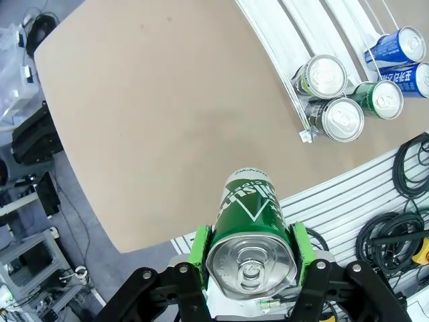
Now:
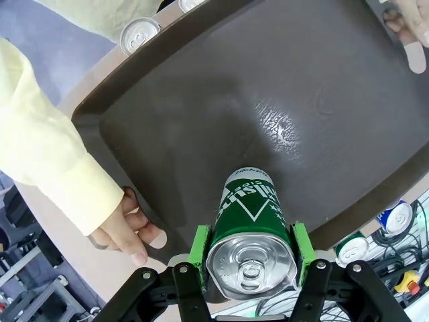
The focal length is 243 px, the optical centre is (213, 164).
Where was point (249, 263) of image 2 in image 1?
moved
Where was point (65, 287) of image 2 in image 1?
[55, 240]
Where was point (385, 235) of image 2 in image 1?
[407, 184]
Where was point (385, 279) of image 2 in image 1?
[404, 240]
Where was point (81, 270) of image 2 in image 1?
[74, 157]
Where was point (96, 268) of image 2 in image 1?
[91, 152]
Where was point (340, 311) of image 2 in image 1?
hidden
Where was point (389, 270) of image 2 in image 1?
[409, 230]
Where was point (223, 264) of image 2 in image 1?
moved
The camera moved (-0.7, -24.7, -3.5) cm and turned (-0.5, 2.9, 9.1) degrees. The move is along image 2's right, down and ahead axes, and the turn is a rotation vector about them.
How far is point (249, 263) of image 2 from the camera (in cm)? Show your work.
In image 1: it moved, so can't triangulate
Depth by eye ≈ 11.4 cm
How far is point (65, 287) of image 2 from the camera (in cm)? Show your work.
In image 1: (55, 240)
Lens distortion: too large to triangulate
Depth by eye ≈ 175.1 cm
